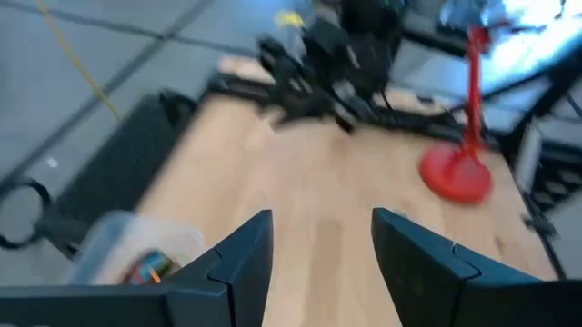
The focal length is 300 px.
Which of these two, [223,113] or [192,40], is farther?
[192,40]

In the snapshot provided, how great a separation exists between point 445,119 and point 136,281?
666mm

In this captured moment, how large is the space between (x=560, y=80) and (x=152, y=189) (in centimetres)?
79.4

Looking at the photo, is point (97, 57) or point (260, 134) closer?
point (260, 134)

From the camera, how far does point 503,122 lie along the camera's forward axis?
737 millimetres

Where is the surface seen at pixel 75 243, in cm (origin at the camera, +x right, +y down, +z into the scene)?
(-52.8, 18.9, 70.8)

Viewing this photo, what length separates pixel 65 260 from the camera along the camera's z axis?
3.910ft

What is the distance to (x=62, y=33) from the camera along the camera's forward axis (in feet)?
7.40

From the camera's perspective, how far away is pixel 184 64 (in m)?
2.18

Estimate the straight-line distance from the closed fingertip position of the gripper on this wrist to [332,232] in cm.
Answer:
41.0

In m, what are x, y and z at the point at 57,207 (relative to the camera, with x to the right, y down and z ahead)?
(-0.592, 0.104, 0.732)

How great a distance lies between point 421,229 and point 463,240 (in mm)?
527

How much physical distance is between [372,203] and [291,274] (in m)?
0.21

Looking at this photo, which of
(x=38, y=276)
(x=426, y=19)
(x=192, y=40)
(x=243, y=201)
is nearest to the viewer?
(x=243, y=201)

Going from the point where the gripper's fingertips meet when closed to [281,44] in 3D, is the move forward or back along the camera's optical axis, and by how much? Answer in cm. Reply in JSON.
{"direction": "forward", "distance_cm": 29.2}

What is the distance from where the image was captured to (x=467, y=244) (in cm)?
51.8

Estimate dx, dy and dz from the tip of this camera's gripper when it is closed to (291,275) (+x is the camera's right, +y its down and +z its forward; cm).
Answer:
(-1.3, 14.8, 33.9)

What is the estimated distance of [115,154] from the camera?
856 mm

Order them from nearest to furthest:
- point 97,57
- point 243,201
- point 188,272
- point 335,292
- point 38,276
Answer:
1. point 188,272
2. point 335,292
3. point 243,201
4. point 38,276
5. point 97,57

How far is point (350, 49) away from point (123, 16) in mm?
2860

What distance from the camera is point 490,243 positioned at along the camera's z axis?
525 mm

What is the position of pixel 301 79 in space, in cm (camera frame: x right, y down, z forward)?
(1.1, -12.0, 40.5)

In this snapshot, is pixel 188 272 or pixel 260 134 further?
pixel 260 134

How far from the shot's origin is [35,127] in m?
1.63

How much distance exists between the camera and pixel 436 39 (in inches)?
36.90

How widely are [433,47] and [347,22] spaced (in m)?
0.72

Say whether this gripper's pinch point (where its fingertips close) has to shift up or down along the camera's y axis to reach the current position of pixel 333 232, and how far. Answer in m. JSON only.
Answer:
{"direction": "down", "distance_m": 0.095}
